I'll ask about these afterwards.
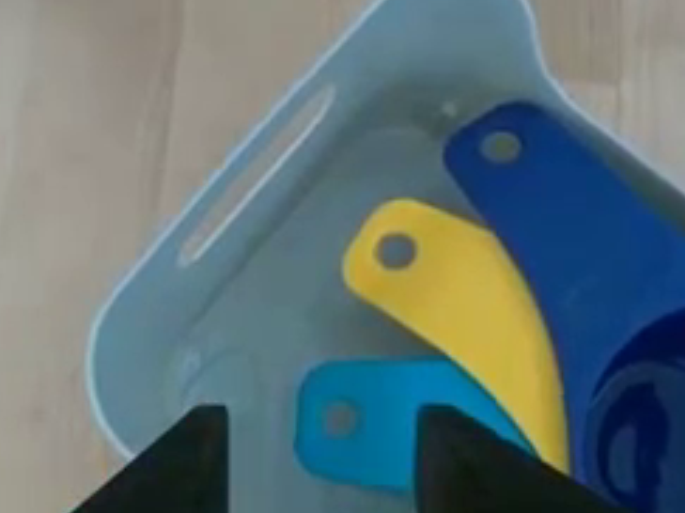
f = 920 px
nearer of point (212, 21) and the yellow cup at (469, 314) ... yellow cup at (469, 314)
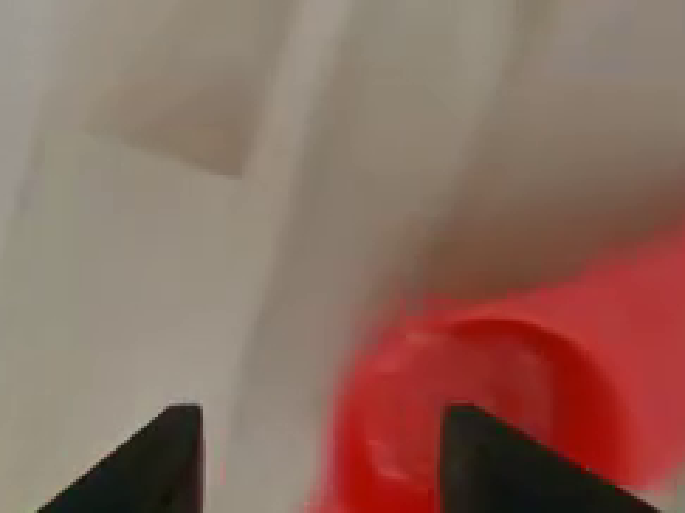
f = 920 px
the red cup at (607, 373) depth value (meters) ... 0.175
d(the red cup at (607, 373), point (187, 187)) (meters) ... 0.093
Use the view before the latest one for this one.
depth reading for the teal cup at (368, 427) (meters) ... 0.224
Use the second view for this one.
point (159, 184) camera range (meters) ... 0.197
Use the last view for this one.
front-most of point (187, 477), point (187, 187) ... point (187, 477)
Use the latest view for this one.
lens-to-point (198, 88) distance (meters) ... 0.192
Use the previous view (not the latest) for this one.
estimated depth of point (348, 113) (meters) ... 0.247
